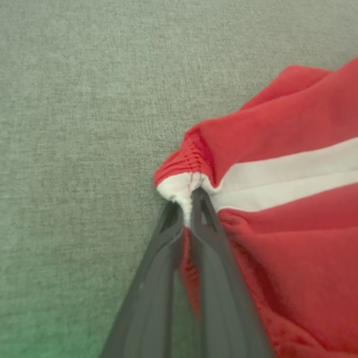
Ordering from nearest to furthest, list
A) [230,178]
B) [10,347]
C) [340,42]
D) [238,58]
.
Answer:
[10,347]
[230,178]
[238,58]
[340,42]

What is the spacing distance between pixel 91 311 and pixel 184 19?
5.71 inches

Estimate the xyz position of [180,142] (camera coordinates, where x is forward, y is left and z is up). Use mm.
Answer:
(103, -1, 16)

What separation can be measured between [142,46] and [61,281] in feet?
0.358

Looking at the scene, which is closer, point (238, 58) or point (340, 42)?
point (238, 58)

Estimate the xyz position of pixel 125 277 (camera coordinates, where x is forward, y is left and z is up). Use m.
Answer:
(0.082, 0.018, -0.034)

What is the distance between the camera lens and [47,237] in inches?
3.25

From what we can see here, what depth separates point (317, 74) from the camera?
0.124 m

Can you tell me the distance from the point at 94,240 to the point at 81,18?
0.360 feet

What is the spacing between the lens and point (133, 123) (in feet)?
0.336

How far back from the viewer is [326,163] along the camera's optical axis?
0.111 metres

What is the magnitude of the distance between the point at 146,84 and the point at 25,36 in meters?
0.061

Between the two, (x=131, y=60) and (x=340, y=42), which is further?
(x=340, y=42)

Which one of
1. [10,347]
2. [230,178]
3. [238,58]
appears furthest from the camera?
[238,58]

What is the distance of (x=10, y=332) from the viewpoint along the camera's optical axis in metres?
0.072

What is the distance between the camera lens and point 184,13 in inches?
5.28

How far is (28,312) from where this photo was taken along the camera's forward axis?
75 millimetres

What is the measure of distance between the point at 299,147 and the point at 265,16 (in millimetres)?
91

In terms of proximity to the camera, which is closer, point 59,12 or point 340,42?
point 59,12

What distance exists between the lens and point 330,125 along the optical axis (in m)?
0.113

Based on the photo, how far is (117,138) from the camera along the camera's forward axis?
0.324 feet

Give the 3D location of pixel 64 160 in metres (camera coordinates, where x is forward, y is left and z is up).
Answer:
(0.093, 0.044, 0.007)

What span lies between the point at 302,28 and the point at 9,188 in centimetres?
17.9
